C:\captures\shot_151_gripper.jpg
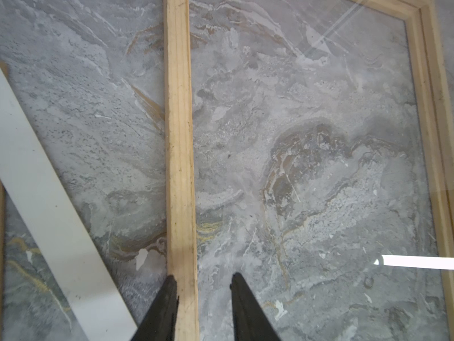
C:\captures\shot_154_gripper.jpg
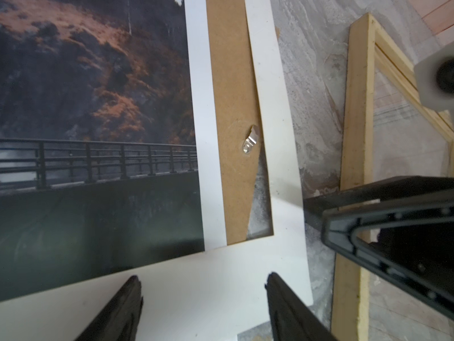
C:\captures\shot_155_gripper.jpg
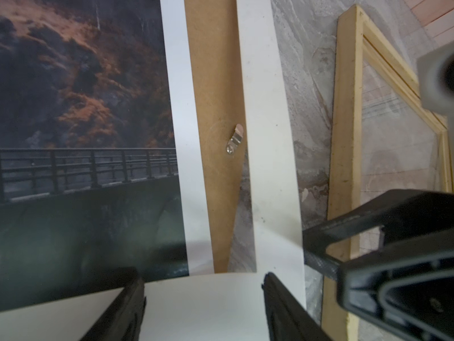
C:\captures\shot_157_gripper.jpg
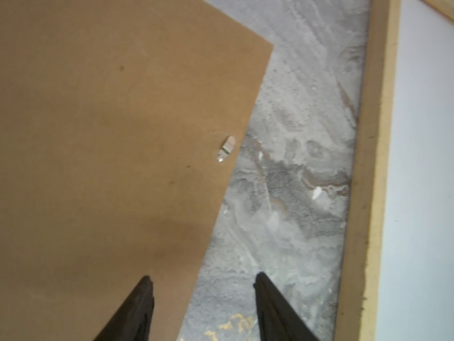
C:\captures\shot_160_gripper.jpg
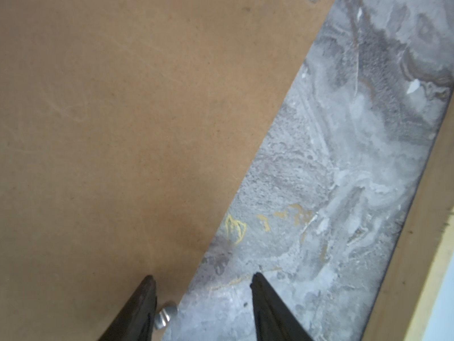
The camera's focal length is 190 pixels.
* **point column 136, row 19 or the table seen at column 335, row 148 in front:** point column 136, row 19
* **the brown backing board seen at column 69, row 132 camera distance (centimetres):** 8.0
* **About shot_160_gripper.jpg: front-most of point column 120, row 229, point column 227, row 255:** point column 120, row 229
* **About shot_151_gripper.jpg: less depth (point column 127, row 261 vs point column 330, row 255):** point column 127, row 261
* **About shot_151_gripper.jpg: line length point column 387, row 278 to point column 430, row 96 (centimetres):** 21.8
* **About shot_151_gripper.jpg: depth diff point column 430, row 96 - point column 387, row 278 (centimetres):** 6.1
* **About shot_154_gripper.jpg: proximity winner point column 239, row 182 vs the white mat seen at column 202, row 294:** white mat seen at column 202, row 294
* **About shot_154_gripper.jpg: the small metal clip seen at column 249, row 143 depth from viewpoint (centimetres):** 14.9
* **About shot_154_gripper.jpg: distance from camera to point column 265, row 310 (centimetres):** 13.6
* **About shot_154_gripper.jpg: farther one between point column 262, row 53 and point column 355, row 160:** point column 355, row 160
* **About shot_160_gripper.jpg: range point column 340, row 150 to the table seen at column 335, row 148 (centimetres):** 0.5
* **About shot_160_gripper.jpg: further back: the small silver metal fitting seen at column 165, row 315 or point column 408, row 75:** point column 408, row 75
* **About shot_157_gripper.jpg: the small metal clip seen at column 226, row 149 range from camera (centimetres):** 15.7
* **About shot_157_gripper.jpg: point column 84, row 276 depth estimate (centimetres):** 11.2
